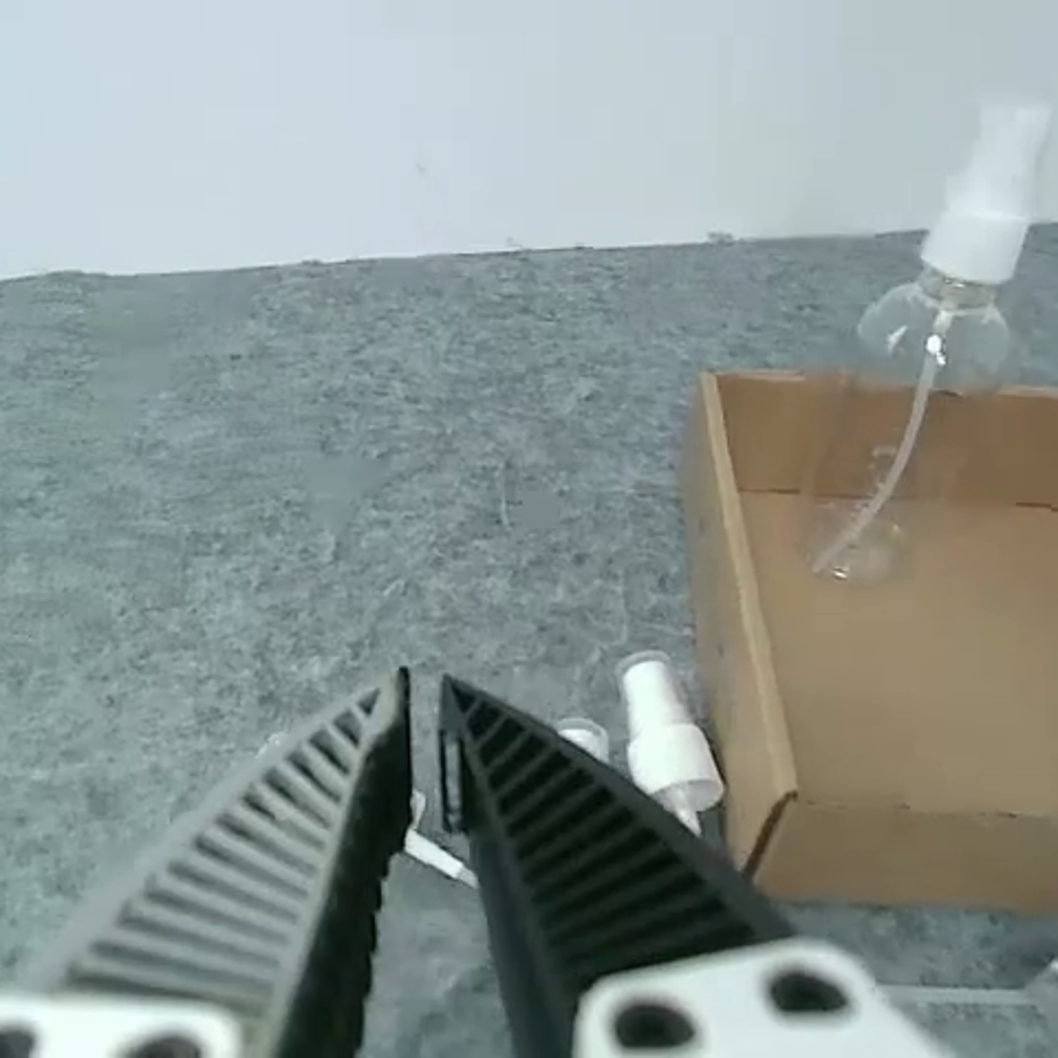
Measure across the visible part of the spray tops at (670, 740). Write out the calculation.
Real size ≈ 2.3 cm
Endpoints: (626, 759), (702, 728)
Size in pixels = √((702 − 626)² + (759 − 728)²) = 82 px
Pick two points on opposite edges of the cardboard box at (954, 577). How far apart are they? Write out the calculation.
Real size ≈ 14.1 cm
Endpoints: (954, 395), (954, 904)
Size in pixels = 904 − 395 = 509 px
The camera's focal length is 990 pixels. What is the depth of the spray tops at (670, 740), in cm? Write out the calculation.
Depth = focal length × real size ÷ size in pixels = 990 × 2.3 ÷ 82 = 27.8 cm
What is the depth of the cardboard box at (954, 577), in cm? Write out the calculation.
Depth = focal length × real size ÷ size in pixels = 990 × 14.1 ÷ 509 = 27.4 cm
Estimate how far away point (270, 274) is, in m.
0.462
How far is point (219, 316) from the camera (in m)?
0.435
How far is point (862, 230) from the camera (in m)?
0.516
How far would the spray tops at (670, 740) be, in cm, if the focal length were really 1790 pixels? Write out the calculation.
Depth = focal length × real size ÷ size in pixels = 1790 × 2.3 ÷ 82 = 50.2 cm
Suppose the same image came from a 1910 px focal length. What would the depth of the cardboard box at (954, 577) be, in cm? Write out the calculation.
Depth = focal length × real size ÷ size in pixels = 1910 × 14.1 ÷ 509 = 52.9 cm
